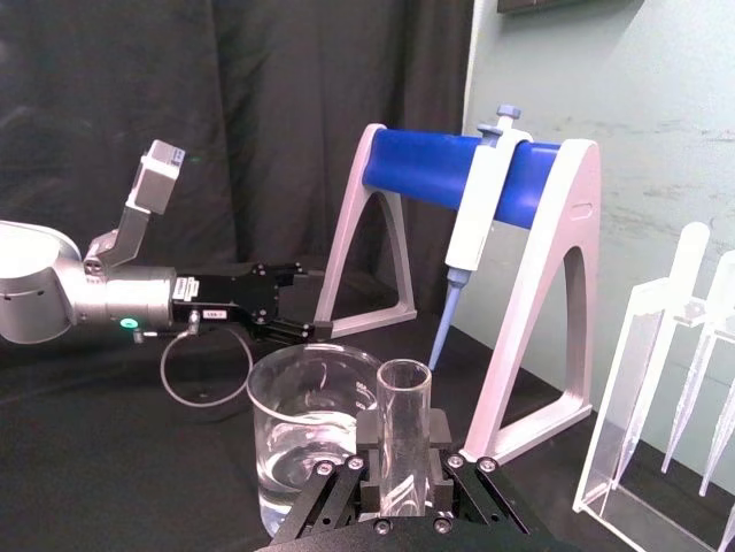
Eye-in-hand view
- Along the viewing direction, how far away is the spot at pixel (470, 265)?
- ~38.7 cm
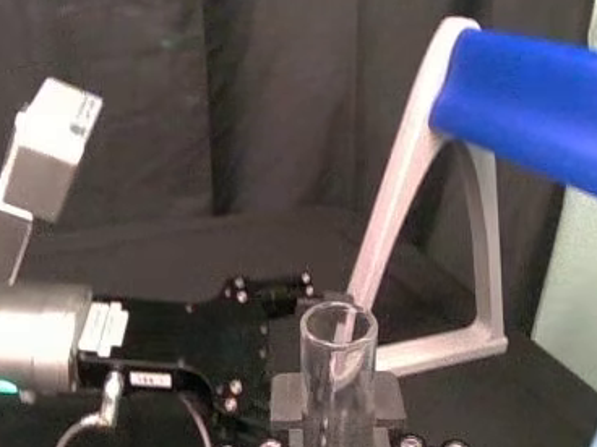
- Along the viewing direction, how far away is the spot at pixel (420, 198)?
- ~92.1 cm
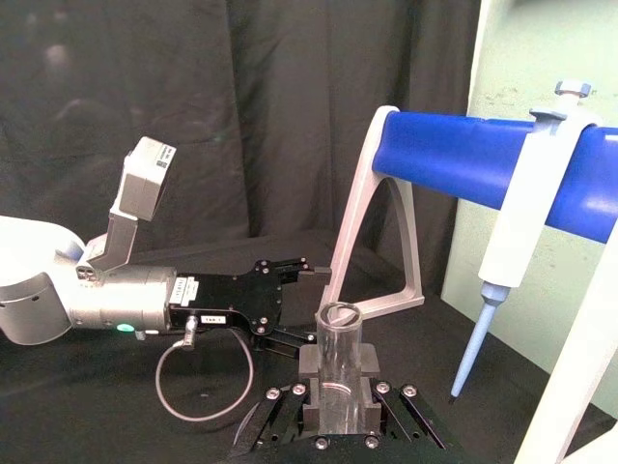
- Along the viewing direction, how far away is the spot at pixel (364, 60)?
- ~75.6 cm
